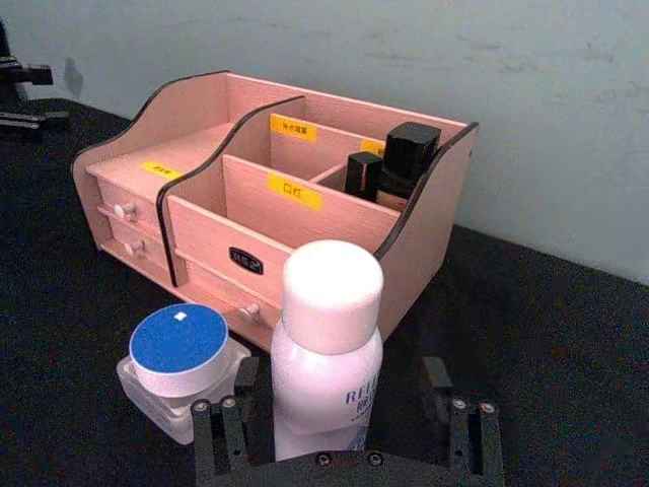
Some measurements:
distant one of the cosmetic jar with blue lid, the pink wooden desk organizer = the pink wooden desk organizer
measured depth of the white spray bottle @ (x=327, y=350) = 13cm
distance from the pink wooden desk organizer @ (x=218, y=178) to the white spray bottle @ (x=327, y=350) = 23cm
